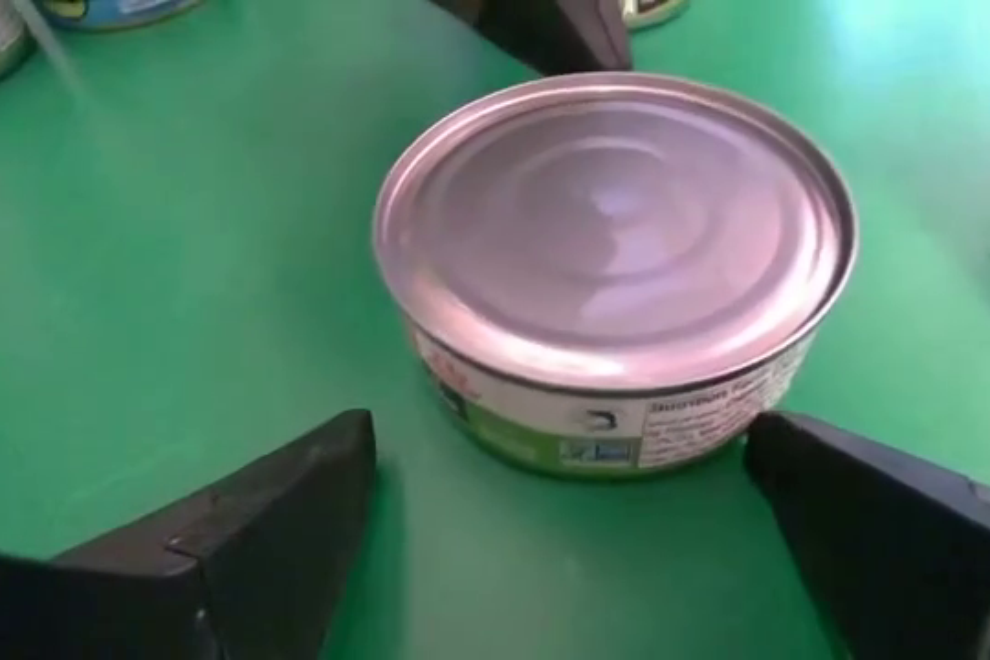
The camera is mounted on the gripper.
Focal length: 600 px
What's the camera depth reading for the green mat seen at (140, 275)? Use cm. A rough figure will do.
16
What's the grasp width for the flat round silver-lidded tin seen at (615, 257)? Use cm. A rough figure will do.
8
